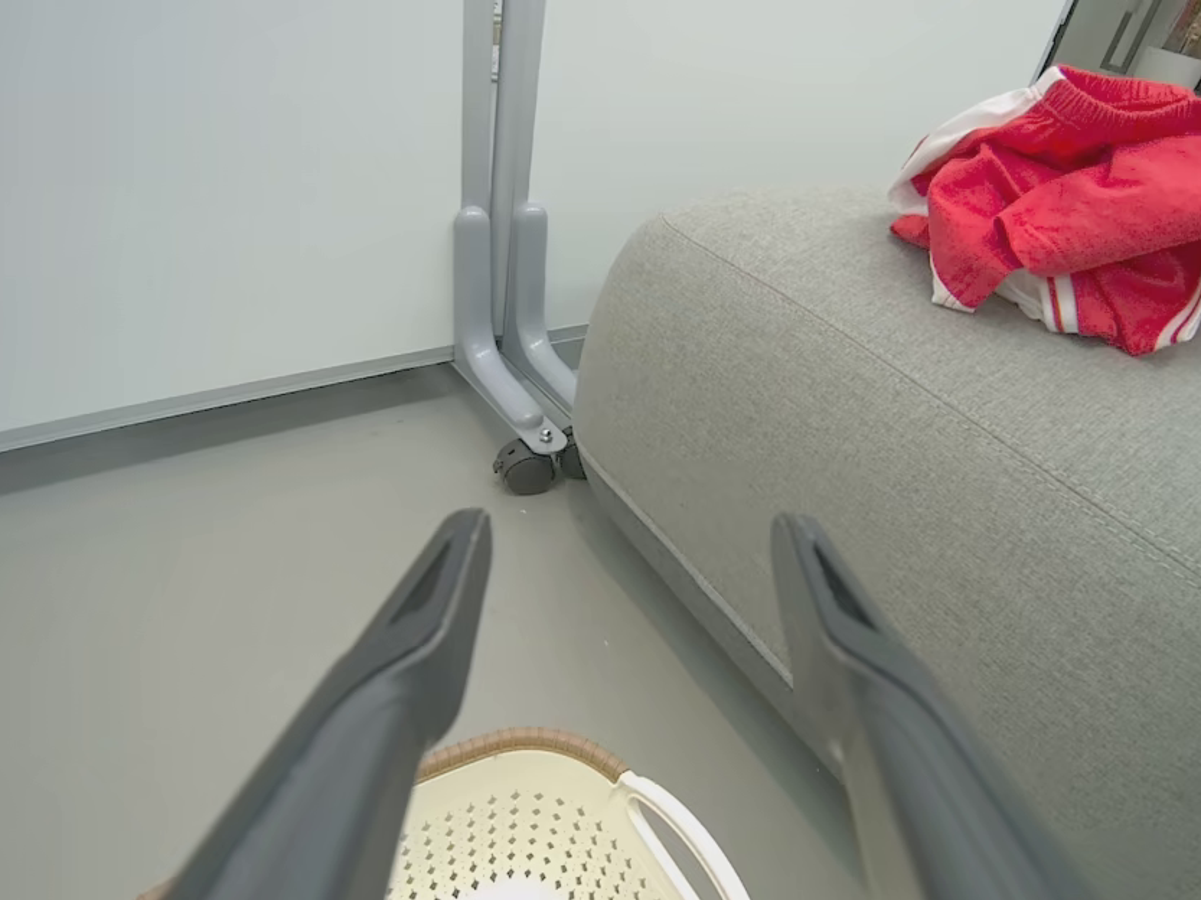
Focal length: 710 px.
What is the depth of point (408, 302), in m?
0.75
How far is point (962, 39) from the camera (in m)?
0.98
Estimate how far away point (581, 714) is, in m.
0.56
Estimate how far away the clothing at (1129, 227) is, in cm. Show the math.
Real size ≈ 13.9 cm
Opposite edges: (1111, 342), (1153, 84)
Size in the image = √((1153 - 1111)² + (342 - 84)²) = 261 px
Depth = focal length × real size / size in the image = 710 × 13.9 / 261 = 37.8 cm
